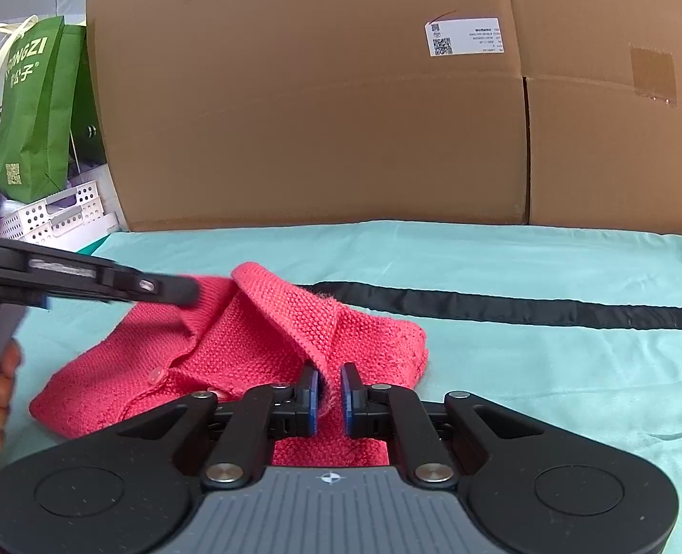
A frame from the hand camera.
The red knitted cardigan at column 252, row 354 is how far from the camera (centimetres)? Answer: Around 16.1 cm.
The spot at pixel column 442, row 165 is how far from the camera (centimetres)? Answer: Around 38.2 cm.
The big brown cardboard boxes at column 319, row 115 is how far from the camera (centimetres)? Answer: Around 39.6 cm.
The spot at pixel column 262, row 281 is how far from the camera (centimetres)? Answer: Around 16.9 cm.
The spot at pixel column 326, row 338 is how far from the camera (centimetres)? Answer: Around 15.1 cm.
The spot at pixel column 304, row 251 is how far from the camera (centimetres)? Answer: Around 39.2 cm.
